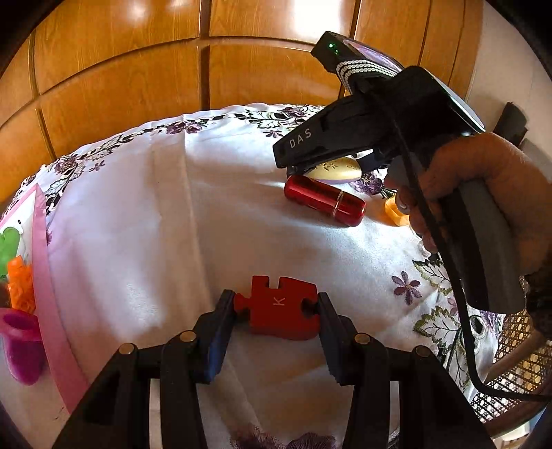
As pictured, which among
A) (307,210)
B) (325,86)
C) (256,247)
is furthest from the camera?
(325,86)

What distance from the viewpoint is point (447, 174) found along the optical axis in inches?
2.89

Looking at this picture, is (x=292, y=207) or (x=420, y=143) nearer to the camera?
(x=420, y=143)

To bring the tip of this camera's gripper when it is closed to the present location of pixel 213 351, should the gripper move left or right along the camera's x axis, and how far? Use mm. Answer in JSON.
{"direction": "left", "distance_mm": 23}

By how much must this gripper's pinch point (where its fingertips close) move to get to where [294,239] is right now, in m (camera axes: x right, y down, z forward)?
(0.015, -0.036, 0.031)

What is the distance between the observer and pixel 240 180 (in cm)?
20.4

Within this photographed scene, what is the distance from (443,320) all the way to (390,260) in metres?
0.071

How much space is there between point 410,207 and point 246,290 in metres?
0.116

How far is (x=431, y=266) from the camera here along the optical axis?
156 millimetres

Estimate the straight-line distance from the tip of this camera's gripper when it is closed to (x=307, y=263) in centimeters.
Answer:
3.5

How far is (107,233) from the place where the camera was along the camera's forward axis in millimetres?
139

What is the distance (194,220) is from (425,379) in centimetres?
17.5

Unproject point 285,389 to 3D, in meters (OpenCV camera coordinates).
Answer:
(0.005, 0.076, 0.090)

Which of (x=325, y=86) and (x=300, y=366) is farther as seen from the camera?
(x=325, y=86)

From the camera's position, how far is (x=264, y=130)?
29.6cm

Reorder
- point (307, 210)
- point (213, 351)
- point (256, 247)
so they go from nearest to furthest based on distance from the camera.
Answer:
point (213, 351)
point (256, 247)
point (307, 210)

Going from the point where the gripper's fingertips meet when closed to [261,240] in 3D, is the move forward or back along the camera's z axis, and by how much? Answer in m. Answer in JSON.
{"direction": "forward", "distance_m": 0.026}

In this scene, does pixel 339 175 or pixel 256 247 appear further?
pixel 339 175

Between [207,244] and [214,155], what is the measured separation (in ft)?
0.444

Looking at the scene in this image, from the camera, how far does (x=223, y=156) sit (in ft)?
0.763

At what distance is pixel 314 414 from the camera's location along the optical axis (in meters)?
0.081

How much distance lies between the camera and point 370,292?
0.136 metres

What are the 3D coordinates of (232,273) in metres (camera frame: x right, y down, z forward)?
(-0.028, 0.021, 0.136)

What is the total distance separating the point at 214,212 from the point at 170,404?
0.485 feet

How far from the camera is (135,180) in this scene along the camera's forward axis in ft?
0.618

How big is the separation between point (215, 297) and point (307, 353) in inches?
2.48

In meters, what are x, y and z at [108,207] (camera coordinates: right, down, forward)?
(-0.162, -0.034, 0.159)
